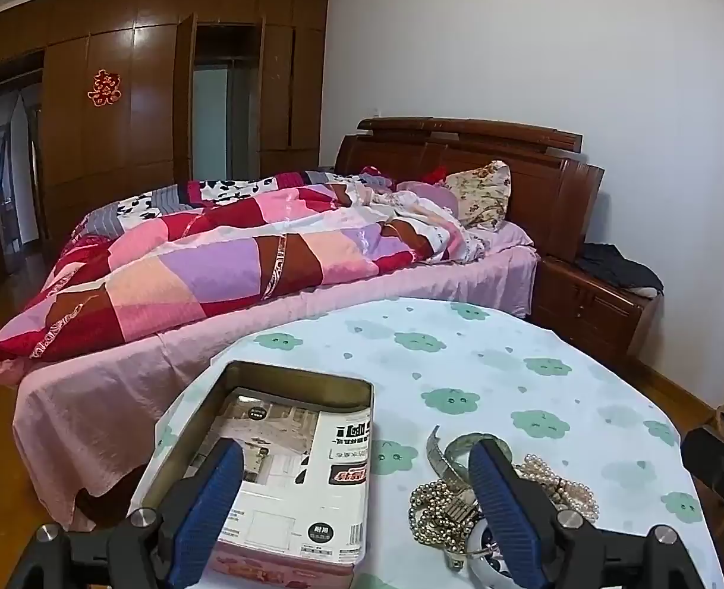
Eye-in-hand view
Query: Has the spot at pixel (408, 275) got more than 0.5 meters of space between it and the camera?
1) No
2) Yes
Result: 2) Yes
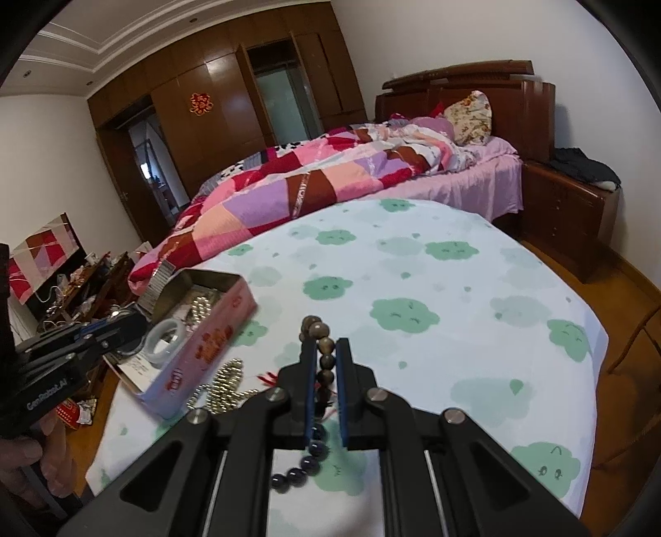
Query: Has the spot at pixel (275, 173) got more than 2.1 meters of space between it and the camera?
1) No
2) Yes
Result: 1) No
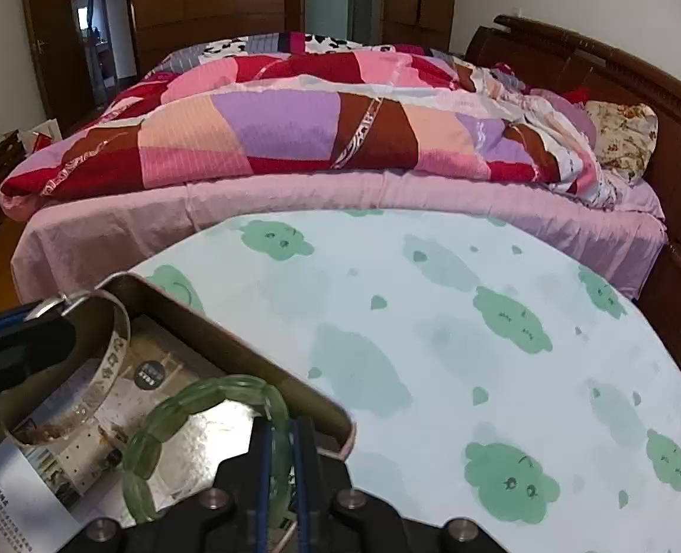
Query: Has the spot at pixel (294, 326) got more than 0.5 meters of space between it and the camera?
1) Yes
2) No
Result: 2) No
